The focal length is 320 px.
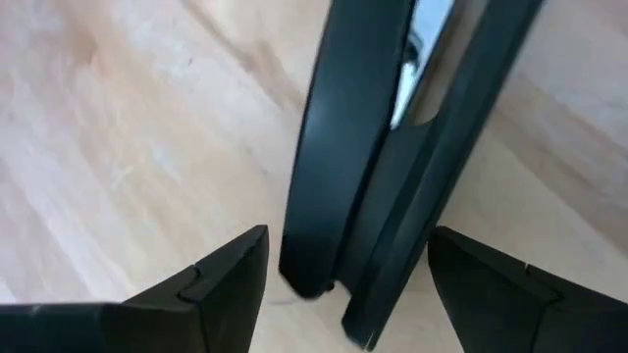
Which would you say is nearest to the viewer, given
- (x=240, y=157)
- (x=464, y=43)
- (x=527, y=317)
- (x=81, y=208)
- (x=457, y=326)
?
(x=527, y=317)

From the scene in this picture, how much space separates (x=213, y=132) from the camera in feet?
0.458

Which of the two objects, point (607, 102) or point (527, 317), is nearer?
point (527, 317)

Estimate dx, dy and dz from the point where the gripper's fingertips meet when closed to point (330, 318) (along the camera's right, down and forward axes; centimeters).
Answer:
(-0.5, 3.5, 1.5)

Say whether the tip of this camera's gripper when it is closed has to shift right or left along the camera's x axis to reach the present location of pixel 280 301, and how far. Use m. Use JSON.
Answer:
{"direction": "left", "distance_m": 0.025}

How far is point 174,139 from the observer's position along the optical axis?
5.75 inches

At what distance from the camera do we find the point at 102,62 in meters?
0.159

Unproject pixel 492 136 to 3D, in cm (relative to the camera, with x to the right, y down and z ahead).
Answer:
(5.9, -1.5, 10.7)

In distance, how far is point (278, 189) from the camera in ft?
0.428

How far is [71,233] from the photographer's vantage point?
0.166 m

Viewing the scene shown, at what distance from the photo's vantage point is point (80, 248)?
16.4cm

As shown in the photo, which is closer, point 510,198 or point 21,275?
point 510,198

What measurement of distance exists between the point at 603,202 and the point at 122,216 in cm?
19.4

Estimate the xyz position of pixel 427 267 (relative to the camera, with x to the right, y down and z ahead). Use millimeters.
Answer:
(40, 31, 113)

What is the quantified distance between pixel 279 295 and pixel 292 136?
0.214 ft

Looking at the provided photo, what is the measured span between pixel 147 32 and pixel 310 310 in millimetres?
147

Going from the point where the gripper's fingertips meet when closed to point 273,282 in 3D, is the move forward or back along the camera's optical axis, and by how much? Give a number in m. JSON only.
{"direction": "forward", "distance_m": 0.022}

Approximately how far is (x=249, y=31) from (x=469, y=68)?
93 millimetres

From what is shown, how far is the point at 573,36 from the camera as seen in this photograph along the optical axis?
9.9 cm

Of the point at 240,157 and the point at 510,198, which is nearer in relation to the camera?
the point at 510,198

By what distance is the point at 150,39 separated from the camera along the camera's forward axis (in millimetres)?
150

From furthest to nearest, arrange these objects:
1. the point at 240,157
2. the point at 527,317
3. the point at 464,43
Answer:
the point at 240,157
the point at 464,43
the point at 527,317

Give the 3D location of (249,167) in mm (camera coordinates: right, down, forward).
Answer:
(-28, -5, 134)

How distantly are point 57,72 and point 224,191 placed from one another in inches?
4.76

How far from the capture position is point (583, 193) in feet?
0.324

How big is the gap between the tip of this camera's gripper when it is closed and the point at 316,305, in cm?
3.6
